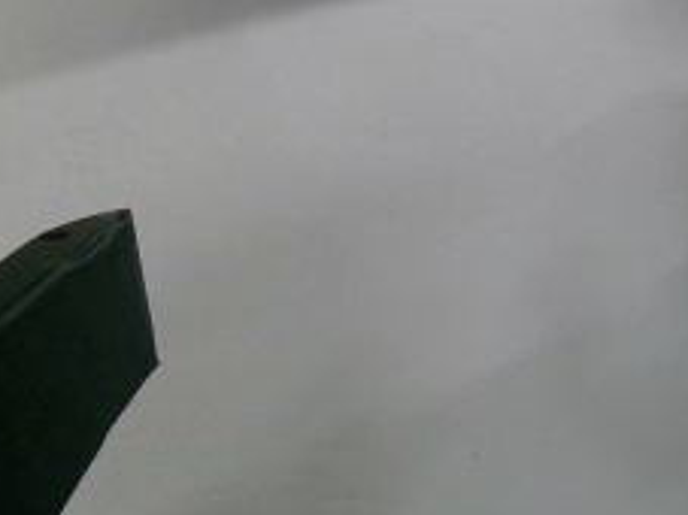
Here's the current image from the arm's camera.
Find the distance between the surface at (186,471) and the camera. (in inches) 5.4 in.
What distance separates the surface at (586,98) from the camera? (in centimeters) 20.2 cm.
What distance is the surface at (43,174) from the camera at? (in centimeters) 18.2 cm.
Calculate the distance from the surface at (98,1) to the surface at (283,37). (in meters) 0.064 m.
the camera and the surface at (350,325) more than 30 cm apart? No.
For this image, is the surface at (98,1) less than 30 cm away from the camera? Yes.
